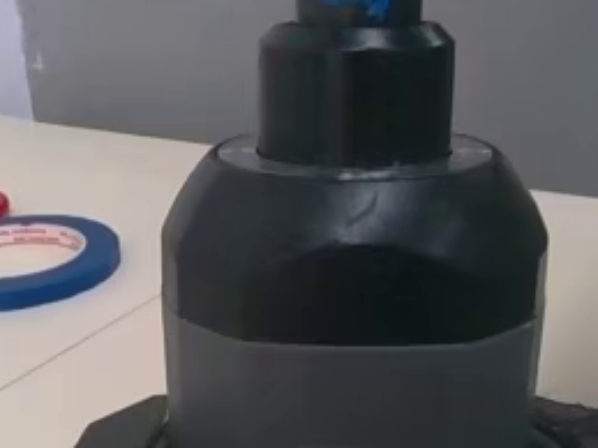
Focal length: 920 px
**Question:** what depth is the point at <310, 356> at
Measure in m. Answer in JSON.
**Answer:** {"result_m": 0.069}

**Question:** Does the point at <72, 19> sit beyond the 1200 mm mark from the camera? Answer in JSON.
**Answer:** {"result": false}

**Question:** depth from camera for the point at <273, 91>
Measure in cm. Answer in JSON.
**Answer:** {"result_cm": 7.6}

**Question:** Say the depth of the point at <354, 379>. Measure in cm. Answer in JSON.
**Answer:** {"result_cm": 6.9}

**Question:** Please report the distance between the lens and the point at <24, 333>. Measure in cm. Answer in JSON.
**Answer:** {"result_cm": 37.9}

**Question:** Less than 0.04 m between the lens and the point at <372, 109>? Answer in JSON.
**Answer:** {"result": false}

